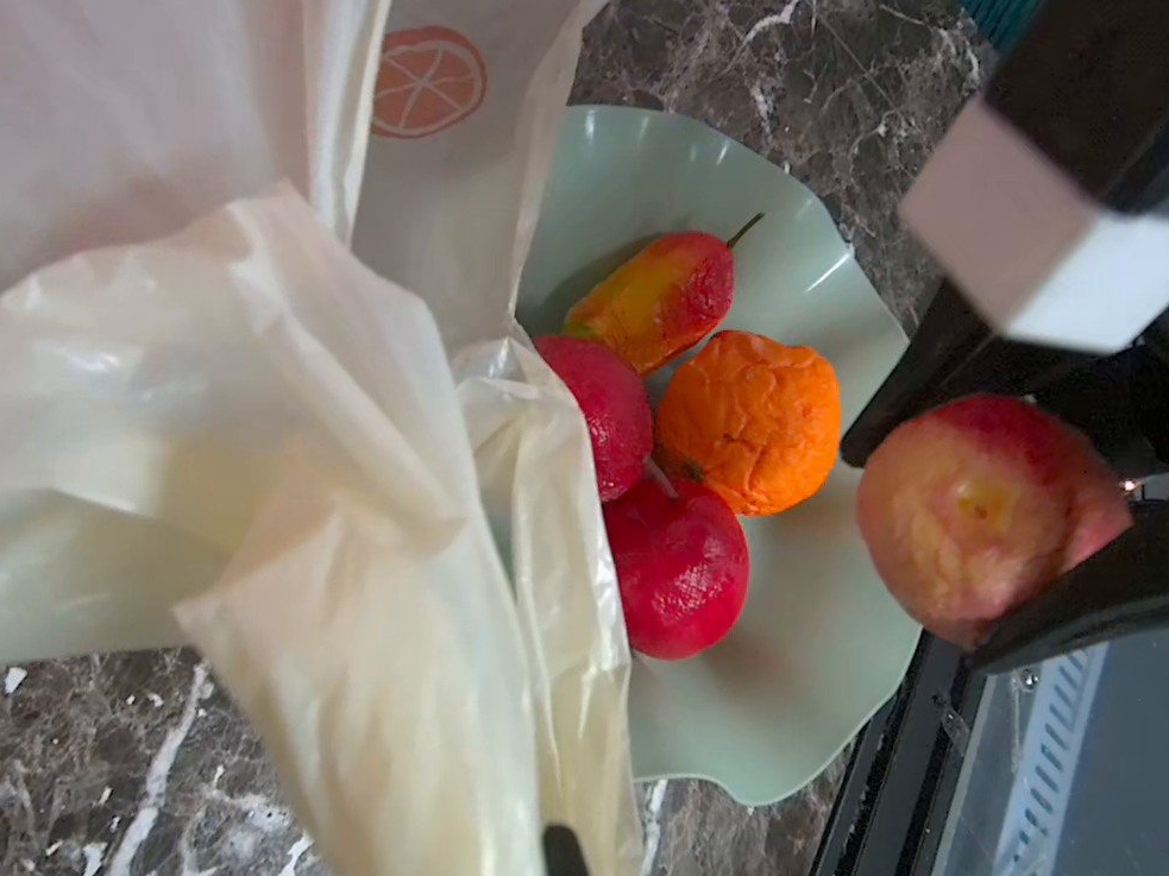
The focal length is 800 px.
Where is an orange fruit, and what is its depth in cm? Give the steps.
Location: (749, 411)
Edges: (681, 366), (830, 470)
Size in the image = √((830 − 681)² + (470 − 366)²) = 182 px
Physical size ≈ 6.5 cm
Distance = focal length × physical size ÷ size in the image = 800 × 6.5 ÷ 182 = 28.6 cm
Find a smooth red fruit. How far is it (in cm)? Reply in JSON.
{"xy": [678, 540], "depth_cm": 26.5}
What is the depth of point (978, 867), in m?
0.36
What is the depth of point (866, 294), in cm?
33.5
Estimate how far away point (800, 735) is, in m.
0.27
